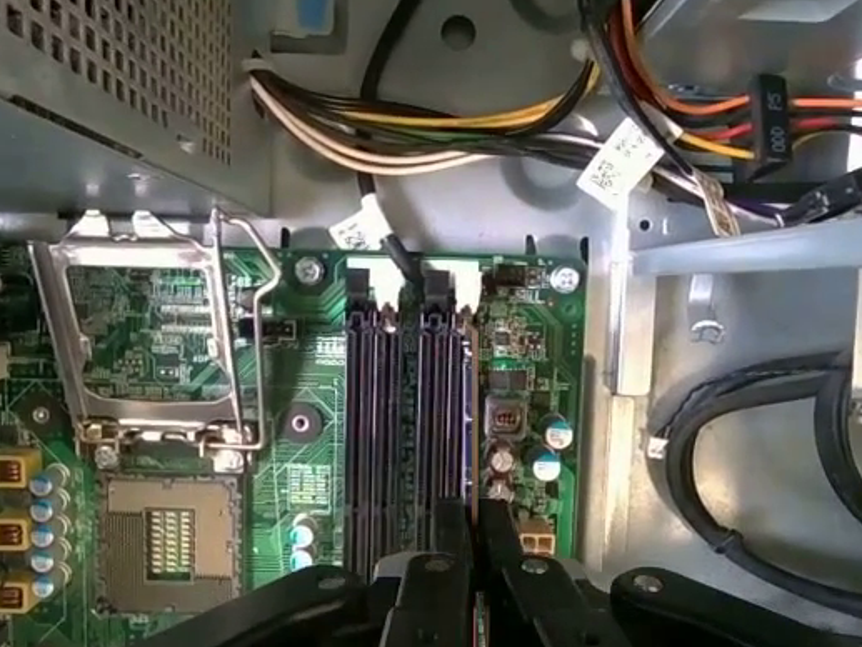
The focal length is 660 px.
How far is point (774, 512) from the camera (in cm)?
21.1
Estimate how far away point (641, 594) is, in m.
0.105
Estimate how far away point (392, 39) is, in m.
0.189
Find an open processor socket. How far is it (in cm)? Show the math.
Location: (167, 542)
Endpoints: (100, 545), (239, 545)
Apparent size = 239 - 100 = 139 px
Physical size ≈ 4.0 cm
Depth = focal length * physical size / apparent size = 660 * 4.0 / 139 = 19.0 cm
